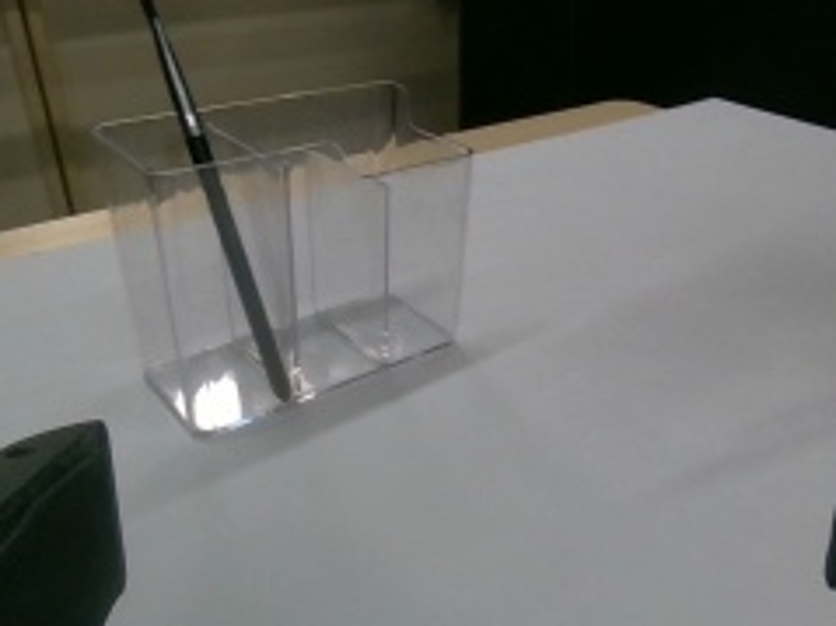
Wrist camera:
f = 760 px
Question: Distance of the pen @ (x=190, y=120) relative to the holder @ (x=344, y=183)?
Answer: My estimate is 6.2 centimeters.

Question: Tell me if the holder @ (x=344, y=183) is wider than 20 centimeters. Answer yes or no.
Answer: no

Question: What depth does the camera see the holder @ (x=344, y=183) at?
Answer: Its depth is about 26.0 centimeters.

